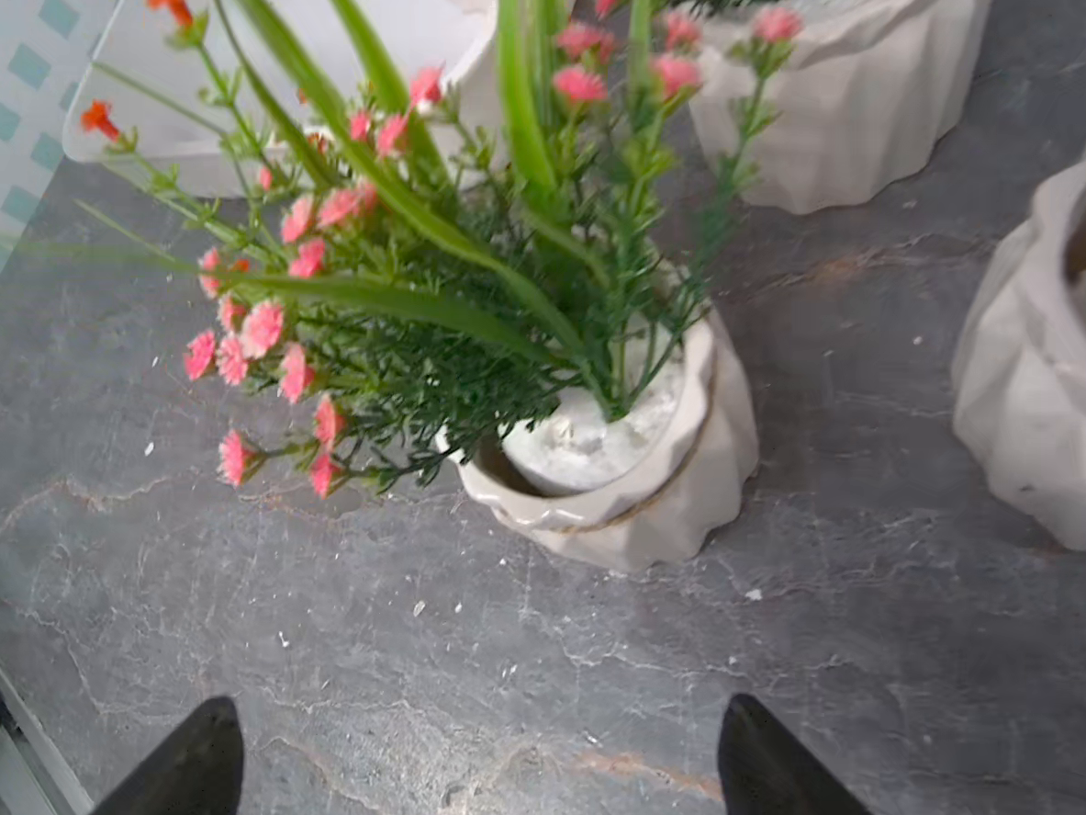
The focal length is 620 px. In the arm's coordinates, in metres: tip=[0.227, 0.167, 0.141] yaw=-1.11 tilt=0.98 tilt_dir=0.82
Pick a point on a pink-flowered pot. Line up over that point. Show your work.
Pink-flowered pot: pixel (618, 470)
Where the gripper would land: (672, 723)
Gap right in the image ~ 0.006 m, ignoring height (the point only appears left of the landing spot because of the viewpoint)
Gap up in the image ~ 0.059 m
Image right, in the arm's axes = (cos(yaw), sin(yaw)) = (cos(-1.11), sin(-1.11)) = (0.445, -0.896)
Image up, in the arm's axes = (-sin(yaw), cos(yaw)) = (0.896, 0.445)
Move = gap right * image right + gap up * image up = 0.006 * (0.445, -0.896) + 0.059 * (0.896, 0.445) = (0.056, 0.021) m
Goal = tip + move = (0.227, 0.167) + (0.056, 0.021) = (0.283, 0.188) m
Length of the move = sqrt(0.056**2 + 0.021**2) = 0.060 m
Lined up before moving (within 0.02 m)? 0.060 >= 0.02, so no
